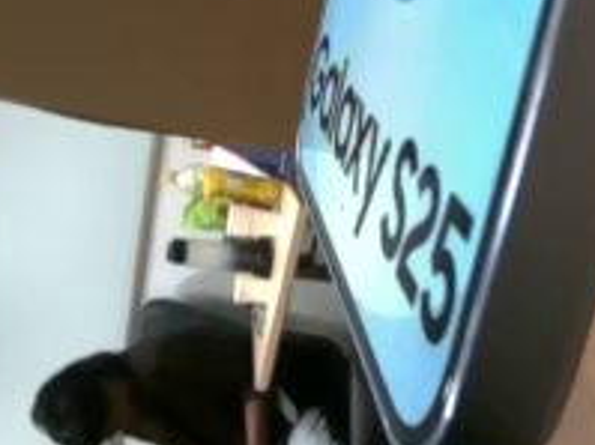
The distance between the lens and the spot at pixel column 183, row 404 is 103.6 in.
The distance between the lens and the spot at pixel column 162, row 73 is 32.5 in.
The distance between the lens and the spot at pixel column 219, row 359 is 103.1 in.
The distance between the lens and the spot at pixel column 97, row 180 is 125.7 in.
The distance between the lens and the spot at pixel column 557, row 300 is 2.0 in.
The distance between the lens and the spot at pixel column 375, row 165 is 3.0 in.
